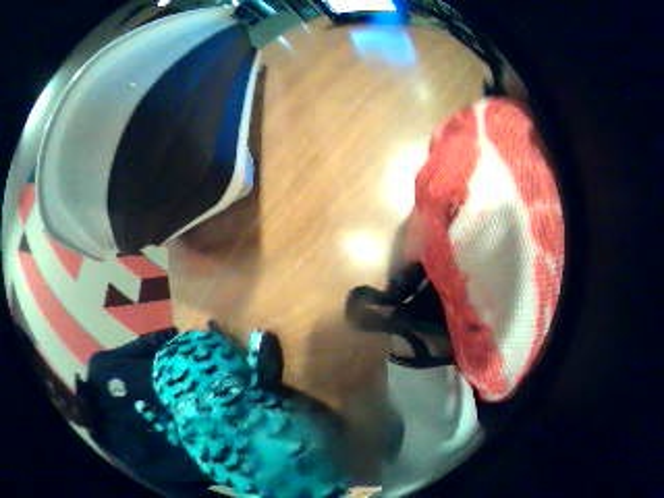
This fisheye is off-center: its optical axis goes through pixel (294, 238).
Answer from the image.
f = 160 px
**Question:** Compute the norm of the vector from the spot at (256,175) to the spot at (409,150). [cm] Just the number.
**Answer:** 10.8

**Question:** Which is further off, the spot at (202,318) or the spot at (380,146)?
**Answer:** spot at (202,318)

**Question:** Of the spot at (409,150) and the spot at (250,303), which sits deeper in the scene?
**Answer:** spot at (250,303)

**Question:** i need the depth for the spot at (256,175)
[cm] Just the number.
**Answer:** 12.3

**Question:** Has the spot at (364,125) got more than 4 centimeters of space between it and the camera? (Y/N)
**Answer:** Y

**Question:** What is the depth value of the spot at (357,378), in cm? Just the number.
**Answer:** 7.7

